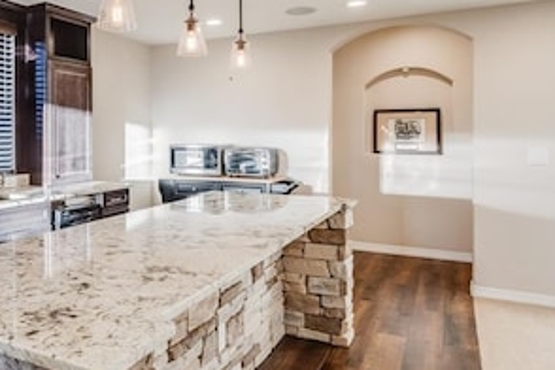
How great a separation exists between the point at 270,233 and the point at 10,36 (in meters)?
2.90

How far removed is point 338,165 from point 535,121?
203 cm

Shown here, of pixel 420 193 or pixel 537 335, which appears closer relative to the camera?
pixel 537 335

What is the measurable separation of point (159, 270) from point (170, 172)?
388 cm

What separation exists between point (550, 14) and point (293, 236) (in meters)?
3.53

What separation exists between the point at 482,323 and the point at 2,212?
3.47 m

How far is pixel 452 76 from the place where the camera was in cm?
569

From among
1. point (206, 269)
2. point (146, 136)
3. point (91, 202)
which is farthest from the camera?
point (146, 136)

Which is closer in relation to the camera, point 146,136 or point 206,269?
point 206,269

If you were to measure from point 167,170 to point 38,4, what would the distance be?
8.61 ft

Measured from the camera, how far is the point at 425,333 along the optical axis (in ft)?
12.6

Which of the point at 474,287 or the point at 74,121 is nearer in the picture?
the point at 74,121

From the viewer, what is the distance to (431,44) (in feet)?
18.7

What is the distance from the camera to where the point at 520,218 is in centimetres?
477

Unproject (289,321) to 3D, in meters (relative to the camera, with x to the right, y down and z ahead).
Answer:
(0.03, 0.89, 3.51)

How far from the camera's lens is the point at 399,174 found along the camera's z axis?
598 centimetres

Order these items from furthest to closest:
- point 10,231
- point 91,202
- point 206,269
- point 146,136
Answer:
point 146,136 → point 91,202 → point 10,231 → point 206,269

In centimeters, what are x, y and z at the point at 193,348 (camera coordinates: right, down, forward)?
(-39, 71, 223)

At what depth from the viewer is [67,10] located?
3.75 meters

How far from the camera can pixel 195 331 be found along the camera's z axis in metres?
2.21

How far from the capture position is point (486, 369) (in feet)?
11.2

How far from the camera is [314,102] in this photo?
5279 millimetres

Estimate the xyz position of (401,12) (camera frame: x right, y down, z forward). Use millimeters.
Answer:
(1031, -1555, 4622)
